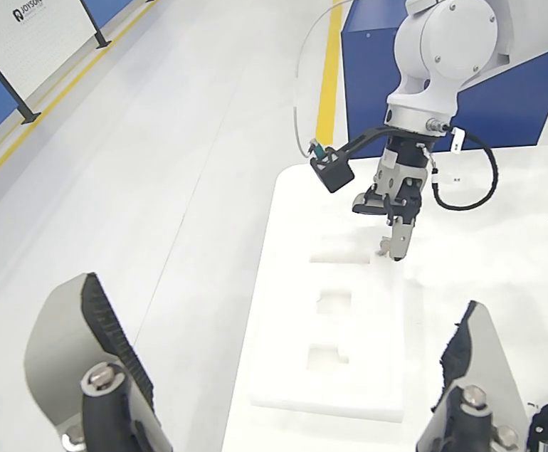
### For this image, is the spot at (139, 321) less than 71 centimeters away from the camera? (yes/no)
no

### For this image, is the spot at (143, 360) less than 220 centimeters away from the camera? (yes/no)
yes

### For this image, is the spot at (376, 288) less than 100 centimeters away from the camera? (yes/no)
yes

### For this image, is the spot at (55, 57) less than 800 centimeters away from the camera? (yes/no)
yes

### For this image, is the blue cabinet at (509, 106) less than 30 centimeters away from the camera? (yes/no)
no

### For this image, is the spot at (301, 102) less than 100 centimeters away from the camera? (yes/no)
no

